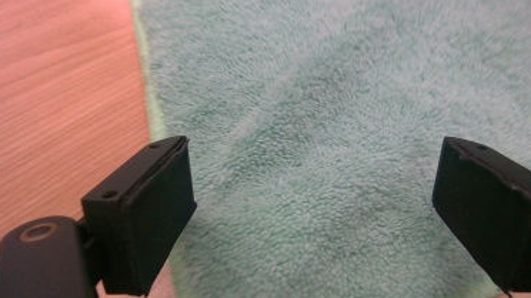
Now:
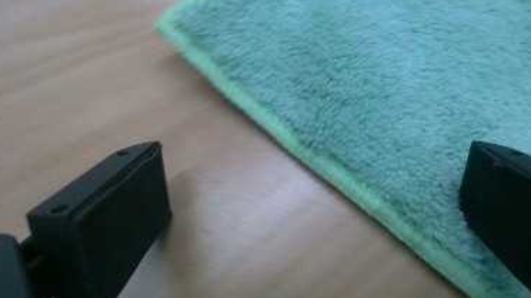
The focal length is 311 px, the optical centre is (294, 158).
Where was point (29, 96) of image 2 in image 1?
[30, 97]
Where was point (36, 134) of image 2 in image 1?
[37, 124]
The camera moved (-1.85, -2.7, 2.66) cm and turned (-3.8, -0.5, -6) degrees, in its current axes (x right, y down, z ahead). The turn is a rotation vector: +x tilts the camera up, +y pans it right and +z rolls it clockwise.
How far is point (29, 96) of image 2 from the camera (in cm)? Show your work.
Same point in image 1: (30, 97)
Lens distortion: small
Without the rotation = (30, 97) rotated by (3.8, 0.5, 6) degrees = (39, 48)
Disparity in y = 48 − 96 = -48 px
Pixels from centre = 48 − 158 = -110 px
Depth = (focal length × move down − pixels from centre × move ahead) / disparity = (311 × (-2.7) − (-110) × 2.66) / (-48) = (-839.7 − (-292.6)) / (-48) = -547.1 / (-48) = 11.4 cm
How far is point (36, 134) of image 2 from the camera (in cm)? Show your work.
Same point in image 1: (37, 124)
Lens distortion: small
Without the rotation = (37, 124) rotated by (3.8, 0.5, 6) degrees = (44, 76)
Disparity in y = 76 − 134 = -58 px
Pixels from centre = 76 − 158 = -82 px
Depth = (focal length × move down − pixels from centre × move ahead) / disparity = (311 × (-2.7) − (-82) × 2.66) / (-58) = (-839.7 − (-218.12)) / (-58) = -621.58 / (-58) = 10.7 cm
